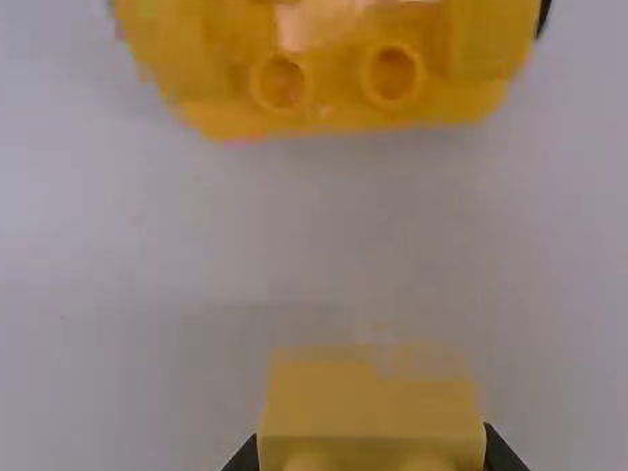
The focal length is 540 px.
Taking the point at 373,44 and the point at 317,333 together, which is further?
the point at 317,333

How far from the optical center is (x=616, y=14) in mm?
91

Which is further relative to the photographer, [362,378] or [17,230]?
[17,230]

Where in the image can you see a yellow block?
[370, 410]

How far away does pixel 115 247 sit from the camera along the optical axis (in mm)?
117

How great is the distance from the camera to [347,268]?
0.363ft

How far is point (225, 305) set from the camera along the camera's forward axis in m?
0.12

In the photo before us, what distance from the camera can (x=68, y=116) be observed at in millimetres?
111

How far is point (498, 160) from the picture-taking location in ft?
0.33

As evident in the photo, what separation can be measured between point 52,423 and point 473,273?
0.10 m

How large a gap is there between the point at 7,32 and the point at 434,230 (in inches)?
3.53

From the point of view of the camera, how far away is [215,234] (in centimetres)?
11.3

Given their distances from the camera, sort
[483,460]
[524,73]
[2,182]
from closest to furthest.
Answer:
[483,460], [524,73], [2,182]

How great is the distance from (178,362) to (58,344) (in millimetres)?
28

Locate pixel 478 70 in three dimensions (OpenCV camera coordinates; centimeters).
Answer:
(2.4, -2.4, 7.5)

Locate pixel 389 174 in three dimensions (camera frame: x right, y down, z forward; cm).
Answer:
(1.5, -1.2, 10.4)

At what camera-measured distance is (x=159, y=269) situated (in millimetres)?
117

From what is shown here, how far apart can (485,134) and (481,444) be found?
0.185 ft
